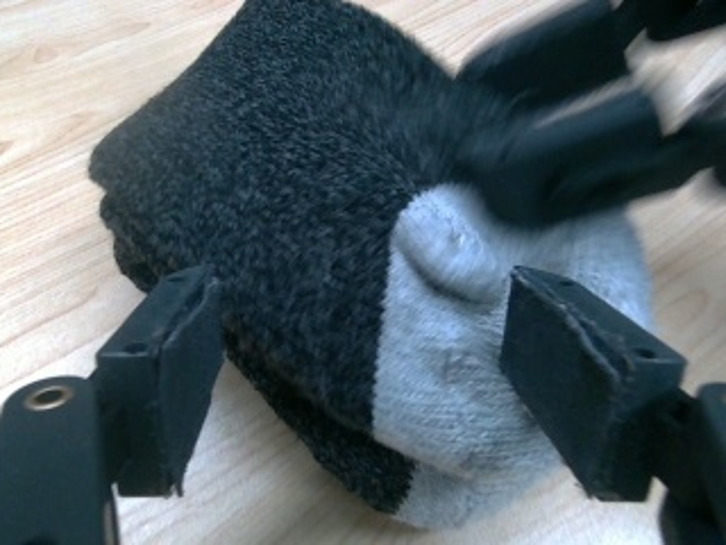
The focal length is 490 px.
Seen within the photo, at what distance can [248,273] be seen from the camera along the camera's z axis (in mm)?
143

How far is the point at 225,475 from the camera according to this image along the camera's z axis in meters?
0.170

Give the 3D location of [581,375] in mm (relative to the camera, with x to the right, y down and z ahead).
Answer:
(33, 16, 79)

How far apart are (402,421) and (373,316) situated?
0.029 metres

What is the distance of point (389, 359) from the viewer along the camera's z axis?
0.441 ft

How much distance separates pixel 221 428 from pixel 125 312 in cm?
6.4

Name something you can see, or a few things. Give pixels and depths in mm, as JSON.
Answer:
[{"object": "folded black-and-grey sock", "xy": [345, 228], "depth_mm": 141}]

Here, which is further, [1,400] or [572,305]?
[1,400]

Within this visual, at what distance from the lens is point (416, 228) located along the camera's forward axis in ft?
0.448

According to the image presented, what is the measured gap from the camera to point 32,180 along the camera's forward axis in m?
0.226

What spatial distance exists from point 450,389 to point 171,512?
97mm

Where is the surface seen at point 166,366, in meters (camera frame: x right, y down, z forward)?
(-0.029, 0.014, 0.070)

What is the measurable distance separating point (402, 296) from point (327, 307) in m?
0.021

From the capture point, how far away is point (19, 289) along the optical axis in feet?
0.587

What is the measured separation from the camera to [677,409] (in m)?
0.072

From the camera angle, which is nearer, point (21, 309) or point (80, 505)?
point (80, 505)

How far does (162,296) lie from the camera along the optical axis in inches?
3.38

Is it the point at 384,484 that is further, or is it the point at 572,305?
the point at 384,484
